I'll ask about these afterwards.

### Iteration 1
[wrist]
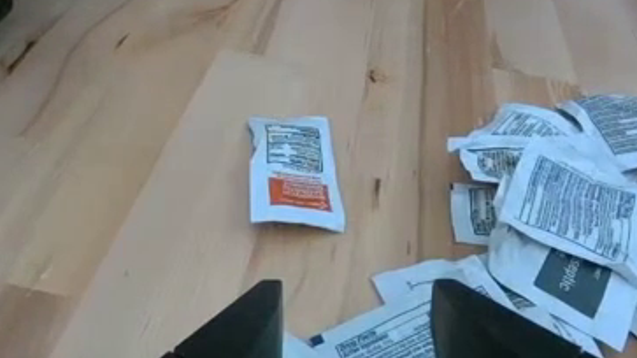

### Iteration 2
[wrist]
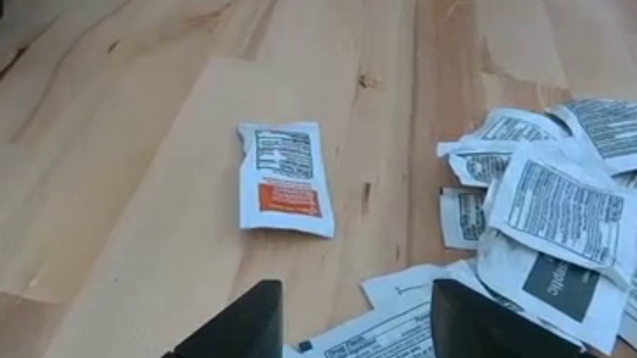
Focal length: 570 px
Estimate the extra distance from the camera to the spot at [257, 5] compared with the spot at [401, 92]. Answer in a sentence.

The additional distance from the camera to the spot at [257, 5], beyond the spot at [401, 92], is 4.8 cm.

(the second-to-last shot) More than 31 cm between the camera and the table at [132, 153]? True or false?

False

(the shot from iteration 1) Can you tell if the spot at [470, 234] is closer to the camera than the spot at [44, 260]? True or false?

False

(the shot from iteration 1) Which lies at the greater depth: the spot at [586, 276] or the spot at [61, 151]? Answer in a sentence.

Looking at the spot at [586, 276] and the spot at [61, 151], the one further back is the spot at [61, 151].

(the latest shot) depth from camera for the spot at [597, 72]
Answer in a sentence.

The picture puts the spot at [597, 72] at a depth of 30.4 cm.

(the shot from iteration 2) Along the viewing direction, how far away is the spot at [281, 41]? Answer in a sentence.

Measured from the camera, the spot at [281, 41] is 29.0 cm away.

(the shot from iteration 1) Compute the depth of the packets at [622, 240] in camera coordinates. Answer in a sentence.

The packets at [622, 240] lie at roughly 18.8 cm from the camera.

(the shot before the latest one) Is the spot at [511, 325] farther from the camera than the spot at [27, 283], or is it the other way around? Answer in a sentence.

Of the spot at [511, 325] and the spot at [27, 283], the one sitting further away is the spot at [27, 283].

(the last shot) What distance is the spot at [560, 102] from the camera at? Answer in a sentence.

Seen from the camera, the spot at [560, 102] lies at a depth of 27.7 cm.

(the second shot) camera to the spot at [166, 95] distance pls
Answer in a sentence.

The spot at [166, 95] lies at roughly 24.5 cm from the camera.

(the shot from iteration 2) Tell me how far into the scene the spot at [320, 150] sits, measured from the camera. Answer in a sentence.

The distance between the lens and the spot at [320, 150] is 22.7 cm.

